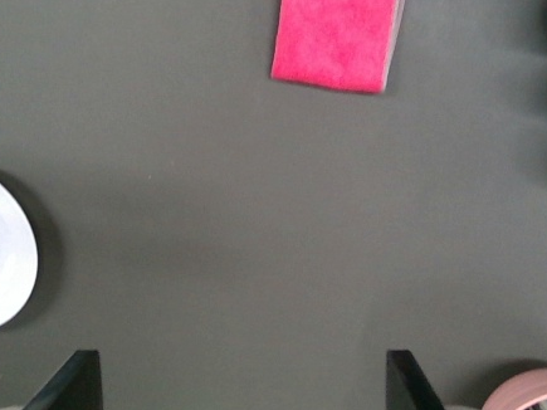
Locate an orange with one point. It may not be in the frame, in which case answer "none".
none

Where in the image do you see a pink cloth, and how far from the camera (in cm)? It may not be in the frame, in which case answer "none".
(x=338, y=25), 49.0 cm

